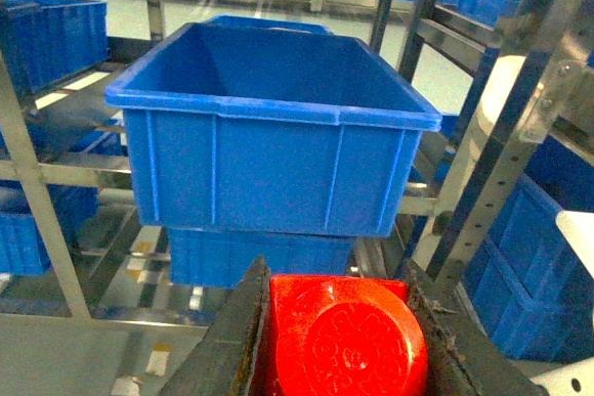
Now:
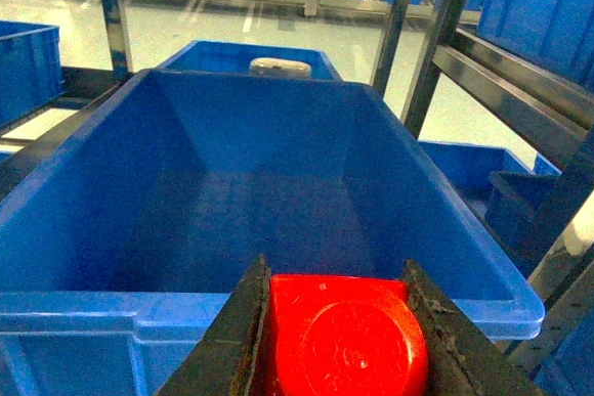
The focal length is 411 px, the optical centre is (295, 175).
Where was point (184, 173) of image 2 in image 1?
hidden
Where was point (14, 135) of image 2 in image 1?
[70, 87]
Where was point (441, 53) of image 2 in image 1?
[424, 25]
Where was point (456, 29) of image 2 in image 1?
[435, 5]
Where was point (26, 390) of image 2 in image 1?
[156, 152]
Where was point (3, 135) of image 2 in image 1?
[64, 87]
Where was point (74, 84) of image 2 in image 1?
[116, 52]
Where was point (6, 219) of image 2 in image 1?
[138, 70]
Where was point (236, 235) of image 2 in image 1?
hidden
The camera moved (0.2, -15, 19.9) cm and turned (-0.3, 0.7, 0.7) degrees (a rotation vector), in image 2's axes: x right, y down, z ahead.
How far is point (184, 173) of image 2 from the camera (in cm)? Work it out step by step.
Match in image 1: hidden, so can't triangulate
Depth by eye ≈ 68.2 cm
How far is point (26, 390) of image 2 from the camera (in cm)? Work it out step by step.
Match in image 1: (156, 152)
Lens distortion: small
Corrected for the turn = (156, 152) rotated by (0.3, -0.7, -0.7) degrees = (150, 151)
Shift in y = 151 - 390 = -239 px
Pixels from centre = 151 - 175 = -24 px
Depth = (focal length × move down - pixels from centre × move ahead) / shift = (411 × (-15) - (-24) × 19.9) / (-239) = (-6165 - (-477.6)) / (-239) = -5687.4 / (-239) = 23.8 cm
